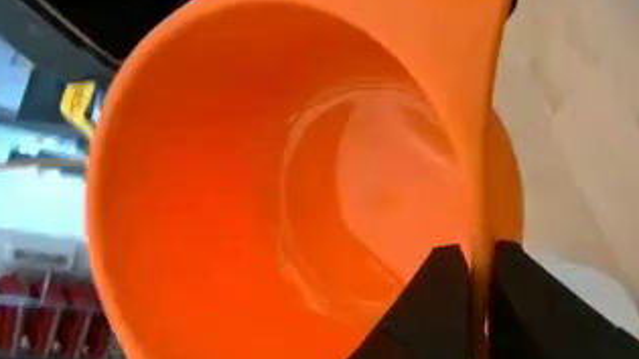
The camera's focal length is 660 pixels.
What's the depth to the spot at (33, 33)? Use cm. 16.5 cm
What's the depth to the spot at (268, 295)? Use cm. 14.2 cm
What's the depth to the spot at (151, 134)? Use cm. 13.0 cm
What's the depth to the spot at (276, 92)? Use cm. 13.3 cm
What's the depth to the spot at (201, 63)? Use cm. 12.2 cm
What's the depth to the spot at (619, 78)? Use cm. 31.4 cm
